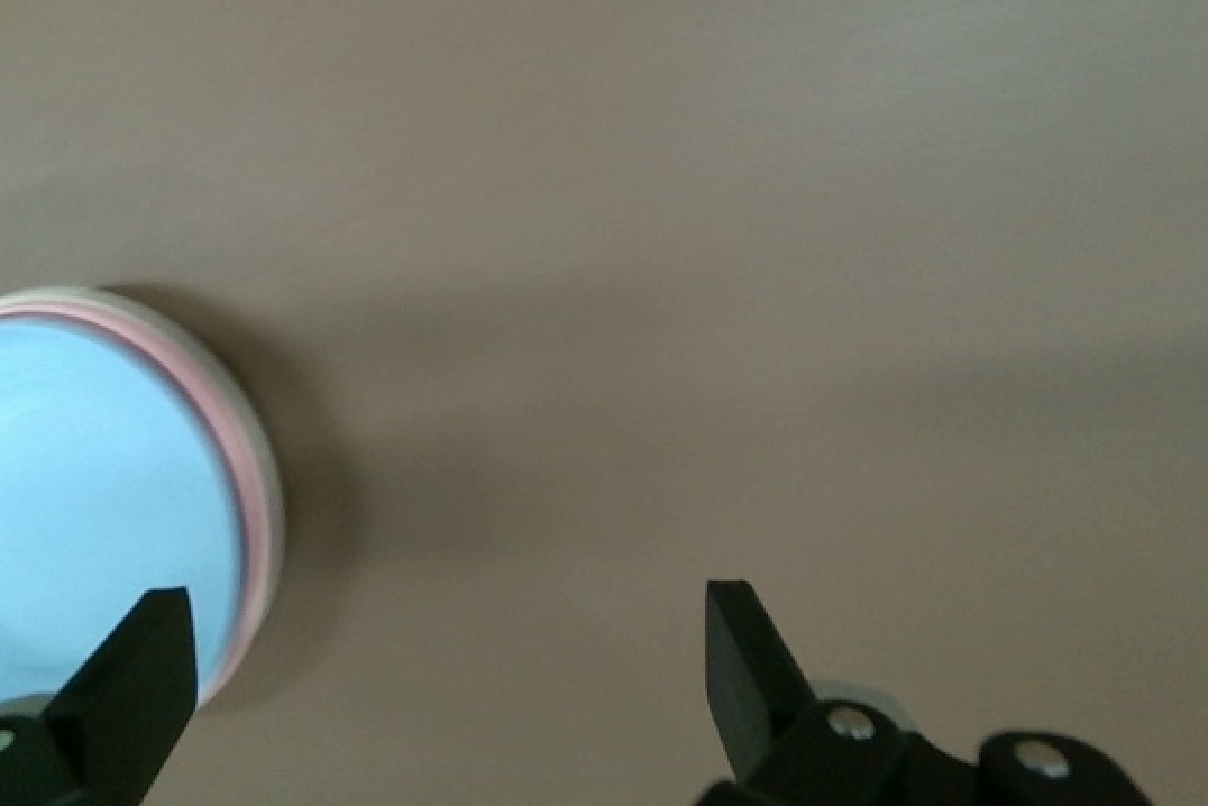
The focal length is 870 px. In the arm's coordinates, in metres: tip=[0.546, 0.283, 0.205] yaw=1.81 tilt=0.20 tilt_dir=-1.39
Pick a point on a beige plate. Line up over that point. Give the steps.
Beige plate: pixel (50, 297)
Where the gripper would land: (576, 376)
Gap right in the picture ≈ -0.223 m
Gap up in the picture ≈ 0.035 m
Picture right, in the arm's axes = (cos(yaw), sin(yaw)) = (cos(1.81), sin(1.81)) = (-0.237, 0.972)
Picture up, in the arm's axes = (-sin(yaw), cos(yaw)) = (-0.972, -0.237)
Move = gap right × picture right + gap up × picture up = -0.223 × (-0.237, 0.972) + 0.035 × (-0.972, -0.237) = (0.019, -0.225) m
Target = tip + move = (0.546, 0.283) + (0.019, -0.225) = (0.565, 0.058) m
Length of the move = √(0.019² + (-0.225)²) = 0.226 m
Lined up before the move (within 0.02 m)? 0.226 ≥ 0.02, so no
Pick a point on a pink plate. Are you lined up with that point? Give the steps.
Pink plate: pixel (250, 483)
Where the gripper would land: (576, 376)
Gap right in the picture ≈ -0.128 m
Gap up in the picture ≈ -0.040 m
Picture right, in the arm's axes = (cos(yaw), sin(yaw)) = (cos(1.81), sin(1.81)) = (-0.237, 0.972)
Picture up, in the arm's axes = (-sin(yaw), cos(yaw)) = (-0.972, -0.237)
Move = gap right × picture right + gap up × picture up = -0.128 × (-0.237, 0.972) + (-0.040) × (-0.972, -0.237) = (0.069, -0.115) m
Target = tip + move = (0.546, 0.283) + (0.069, -0.115) = (0.615, 0.168) m
Length of the move = √(0.069² + (-0.115)²) = 0.134 m
Lined up (within 0.02 m)? 0.134 ≥ 0.02, so no
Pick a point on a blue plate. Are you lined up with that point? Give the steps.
Blue plate: pixel (7, 528)
Where the gripper would land: (576, 376)
Gap right in the picture ≈ -0.236 m
Gap up in the picture ≈ -0.062 m
Picture right, in the arm's axes = (cos(yaw), sin(yaw)) = (cos(1.81), sin(1.81)) = (-0.237, 0.972)
Picture up, in the arm's axes = (-sin(yaw), cos(yaw)) = (-0.972, -0.237)
Move = gap right × picture right + gap up × picture up = -0.236 × (-0.237, 0.972) + (-0.062) × (-0.972, -0.237) = (0.116, -0.215) m
Target = tip + move = (0.546, 0.283) + (0.116, -0.215) = (0.662, 0.068) m
Length of the move = √(0.116² + (-0.215)²) = 0.244 m
Lined up (within 0.02 m)? 0.244 ≥ 0.02, so no
